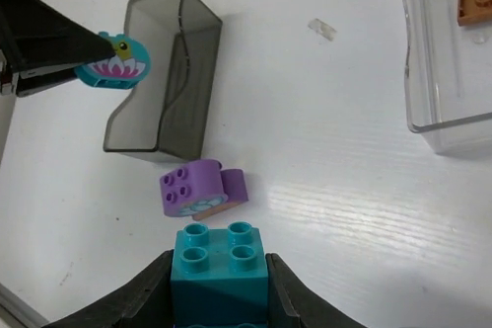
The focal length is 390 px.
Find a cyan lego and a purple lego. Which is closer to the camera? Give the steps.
Cyan lego: pixel (220, 265), depth ≈ 12.5 cm
Purple lego: pixel (198, 190), depth ≈ 31.8 cm
Compare the depths: 12.5 < 31.8
Closer: cyan lego
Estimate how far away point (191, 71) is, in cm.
36.6
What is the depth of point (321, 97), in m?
0.325
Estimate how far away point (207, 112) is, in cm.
39.5
